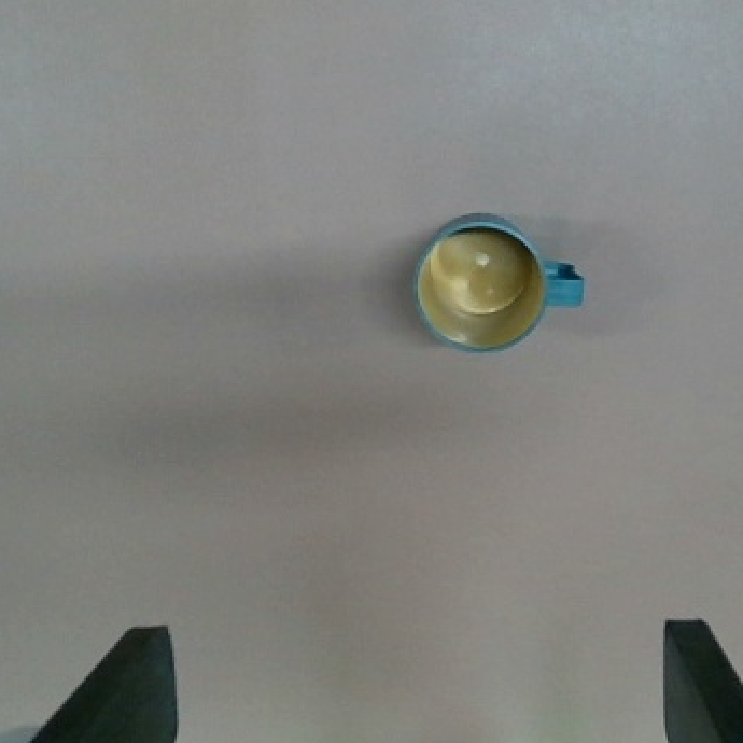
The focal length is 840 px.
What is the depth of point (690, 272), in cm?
59.8
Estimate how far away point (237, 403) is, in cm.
62.7
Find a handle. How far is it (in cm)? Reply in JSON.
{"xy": [563, 278], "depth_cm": 57.0}
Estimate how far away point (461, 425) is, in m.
0.63
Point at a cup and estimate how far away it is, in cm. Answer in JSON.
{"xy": [485, 287], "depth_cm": 59.6}
